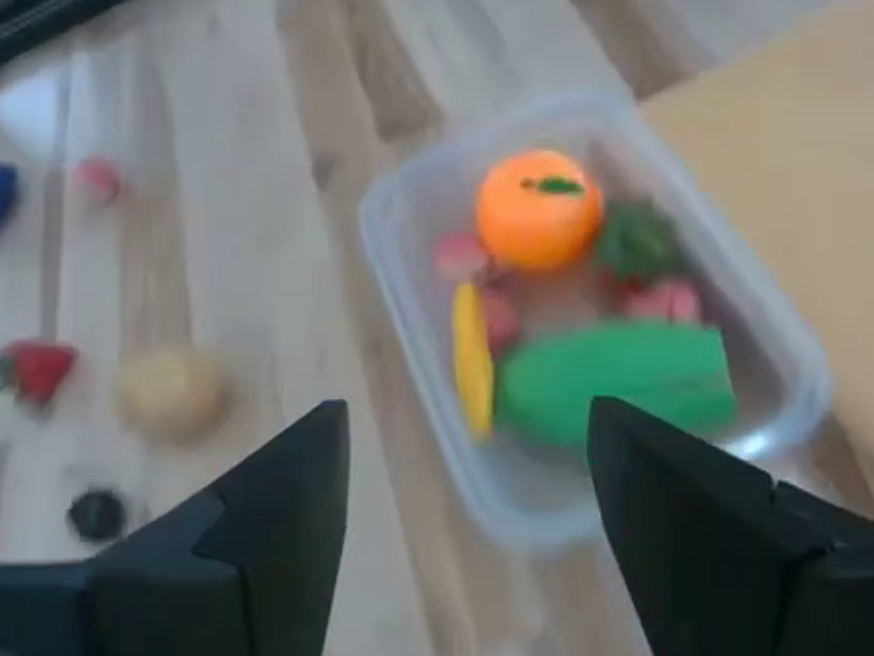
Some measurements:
**How far is the red toy strawberry located at x=31, y=363 from where the picture was taken? Answer in a sentence.**
The depth is 0.356 metres.

**How far sideways must you move the gripper to be aligned with the red toy strawberry located at x=31, y=363? Answer in a sentence.**
My estimate is 0.215 metres to the left.

